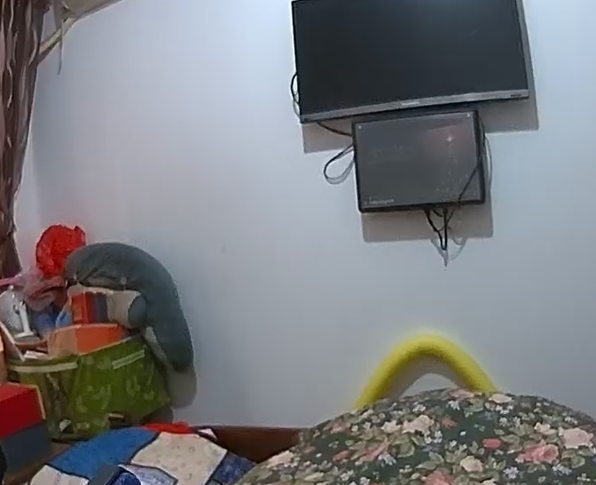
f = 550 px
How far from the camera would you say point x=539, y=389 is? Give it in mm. 1563
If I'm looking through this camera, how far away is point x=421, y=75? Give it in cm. 158.7
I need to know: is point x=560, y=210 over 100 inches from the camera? no
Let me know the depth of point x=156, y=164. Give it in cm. 205.4
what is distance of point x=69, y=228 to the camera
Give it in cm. 218.3
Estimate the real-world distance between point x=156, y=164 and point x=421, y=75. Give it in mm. 1037
